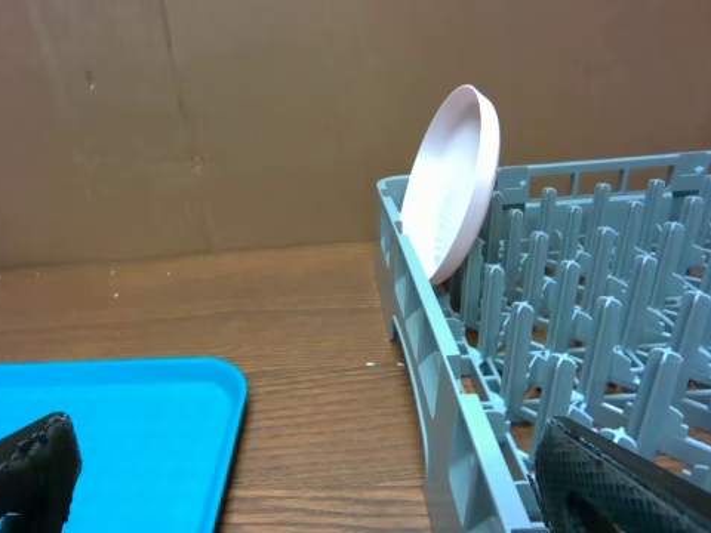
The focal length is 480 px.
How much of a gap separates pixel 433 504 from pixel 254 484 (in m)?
0.109

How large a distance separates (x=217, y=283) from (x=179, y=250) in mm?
117

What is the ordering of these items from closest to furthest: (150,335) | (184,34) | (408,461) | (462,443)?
(462,443) → (408,461) → (150,335) → (184,34)

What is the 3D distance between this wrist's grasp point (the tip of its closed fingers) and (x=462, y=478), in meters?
0.149

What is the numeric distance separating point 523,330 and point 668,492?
0.245m

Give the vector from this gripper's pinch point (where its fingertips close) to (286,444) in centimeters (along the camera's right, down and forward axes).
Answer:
(-3.7, 8.7, 23.0)

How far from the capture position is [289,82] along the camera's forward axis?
1.795ft

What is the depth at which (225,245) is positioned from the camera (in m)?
0.629

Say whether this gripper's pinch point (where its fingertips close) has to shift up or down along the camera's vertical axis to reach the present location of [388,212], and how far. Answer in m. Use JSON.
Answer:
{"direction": "up", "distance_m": 0.084}

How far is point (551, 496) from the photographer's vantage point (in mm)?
94

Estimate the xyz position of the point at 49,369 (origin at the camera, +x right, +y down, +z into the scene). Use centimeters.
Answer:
(-26.2, 8.8, 38.5)

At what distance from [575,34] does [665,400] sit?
17.61 inches

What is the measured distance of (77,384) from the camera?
382mm

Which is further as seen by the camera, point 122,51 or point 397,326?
point 122,51

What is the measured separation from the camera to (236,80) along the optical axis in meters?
0.541

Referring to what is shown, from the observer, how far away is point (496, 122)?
0.368m

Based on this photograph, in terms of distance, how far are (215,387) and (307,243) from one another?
29.4 centimetres

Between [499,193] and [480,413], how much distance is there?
353 millimetres

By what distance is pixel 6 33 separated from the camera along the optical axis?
0.494 m

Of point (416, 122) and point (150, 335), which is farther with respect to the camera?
point (416, 122)

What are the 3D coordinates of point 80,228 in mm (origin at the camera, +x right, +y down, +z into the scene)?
(-366, -50, 603)

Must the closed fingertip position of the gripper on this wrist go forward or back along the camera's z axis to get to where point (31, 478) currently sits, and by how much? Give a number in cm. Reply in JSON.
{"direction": "back", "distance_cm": 2.0}

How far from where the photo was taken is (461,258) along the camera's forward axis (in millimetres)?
378

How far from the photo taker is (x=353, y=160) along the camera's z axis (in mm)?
595

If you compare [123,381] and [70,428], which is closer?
[70,428]

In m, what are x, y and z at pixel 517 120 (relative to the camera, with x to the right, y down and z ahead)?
(0.190, -0.173, 0.591)

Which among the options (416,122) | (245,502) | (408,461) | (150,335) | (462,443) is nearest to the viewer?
(462,443)
